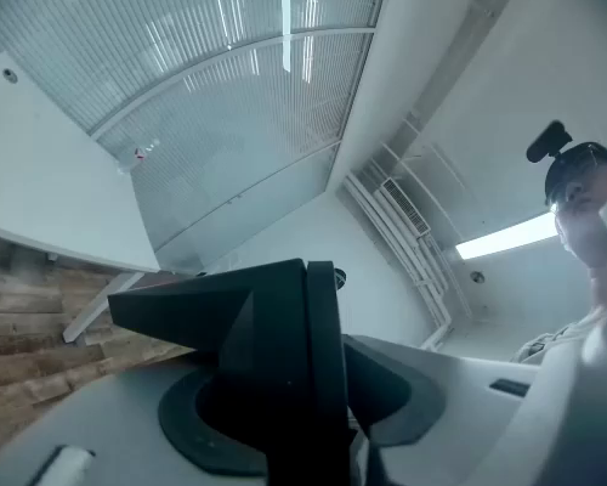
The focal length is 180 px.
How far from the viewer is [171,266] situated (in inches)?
69.78

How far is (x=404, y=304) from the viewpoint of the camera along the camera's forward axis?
9.340 ft

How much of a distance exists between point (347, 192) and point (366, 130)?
130.9 cm

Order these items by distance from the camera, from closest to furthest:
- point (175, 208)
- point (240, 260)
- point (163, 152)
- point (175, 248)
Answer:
point (163, 152) < point (175, 208) < point (175, 248) < point (240, 260)

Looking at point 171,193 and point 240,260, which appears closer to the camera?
point 171,193

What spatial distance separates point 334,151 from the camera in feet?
6.367

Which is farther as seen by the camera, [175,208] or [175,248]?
[175,248]

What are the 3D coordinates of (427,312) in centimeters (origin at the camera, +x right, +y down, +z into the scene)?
(230.3, 127.0, 289.3)

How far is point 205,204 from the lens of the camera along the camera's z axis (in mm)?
1391

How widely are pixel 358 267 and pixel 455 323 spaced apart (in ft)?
6.539

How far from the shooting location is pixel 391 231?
2587 millimetres

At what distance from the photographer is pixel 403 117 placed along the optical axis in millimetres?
2015

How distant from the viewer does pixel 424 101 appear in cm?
170.0

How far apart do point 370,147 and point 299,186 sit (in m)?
1.177

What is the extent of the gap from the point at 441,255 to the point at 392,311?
1185mm

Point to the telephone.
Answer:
(210,316)

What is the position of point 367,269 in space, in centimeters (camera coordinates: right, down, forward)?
(103.0, 41.8, 285.7)

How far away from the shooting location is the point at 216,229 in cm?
180.0
